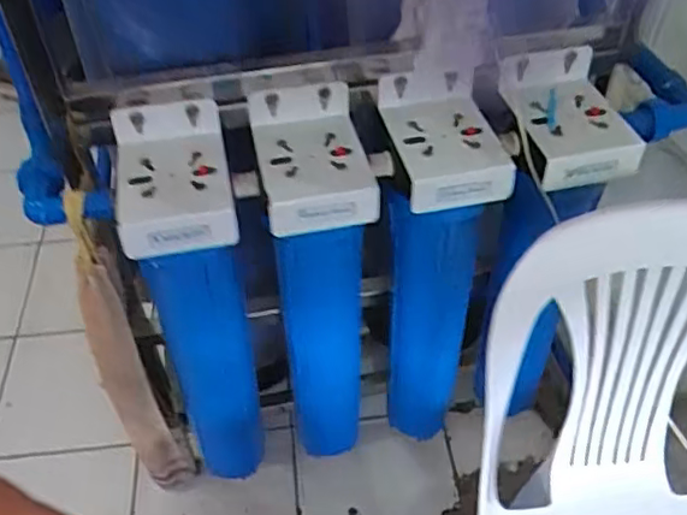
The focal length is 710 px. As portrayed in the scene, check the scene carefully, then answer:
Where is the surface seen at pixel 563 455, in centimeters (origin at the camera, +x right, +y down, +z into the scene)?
(27.9, 25.1, 89.5)

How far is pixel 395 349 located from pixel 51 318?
37.36 inches

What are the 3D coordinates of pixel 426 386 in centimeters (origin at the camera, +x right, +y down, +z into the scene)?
(12.8, 20.0, 109.3)

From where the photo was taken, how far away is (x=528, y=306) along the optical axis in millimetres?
729

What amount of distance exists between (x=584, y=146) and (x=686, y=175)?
0.589 metres

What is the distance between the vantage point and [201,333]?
2.899 feet

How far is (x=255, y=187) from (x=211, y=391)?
36.6cm

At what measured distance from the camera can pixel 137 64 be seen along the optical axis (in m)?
0.752

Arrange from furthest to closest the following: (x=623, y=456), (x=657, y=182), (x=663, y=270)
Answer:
1. (x=657, y=182)
2. (x=623, y=456)
3. (x=663, y=270)

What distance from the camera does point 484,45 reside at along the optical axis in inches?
29.99

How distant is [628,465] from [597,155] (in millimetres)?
422

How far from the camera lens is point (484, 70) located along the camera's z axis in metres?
0.786

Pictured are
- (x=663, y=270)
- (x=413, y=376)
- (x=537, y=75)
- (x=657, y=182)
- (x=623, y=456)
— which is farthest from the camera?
(x=657, y=182)

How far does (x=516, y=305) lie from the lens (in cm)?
71.3

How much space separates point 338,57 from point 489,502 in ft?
1.801

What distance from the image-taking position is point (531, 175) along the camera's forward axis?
2.531 ft

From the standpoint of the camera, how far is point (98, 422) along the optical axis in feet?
4.970

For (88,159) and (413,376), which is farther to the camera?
(413,376)

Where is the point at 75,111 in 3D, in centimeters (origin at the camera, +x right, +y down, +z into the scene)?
(-28.6, -15.6, 75.4)

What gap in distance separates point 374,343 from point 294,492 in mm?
324

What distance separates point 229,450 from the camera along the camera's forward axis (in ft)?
3.510

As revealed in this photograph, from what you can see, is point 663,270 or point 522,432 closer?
point 663,270

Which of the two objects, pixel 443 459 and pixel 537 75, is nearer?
pixel 537 75
